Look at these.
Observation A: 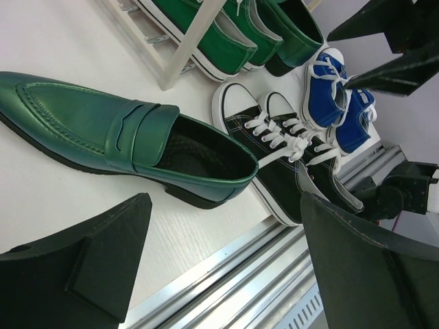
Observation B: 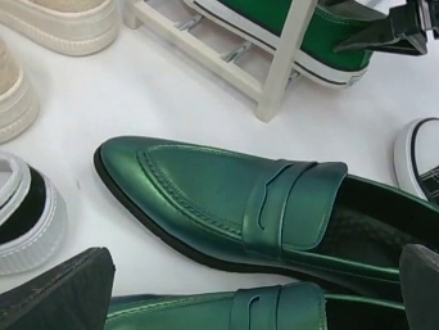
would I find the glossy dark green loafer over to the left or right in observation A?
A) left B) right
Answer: A
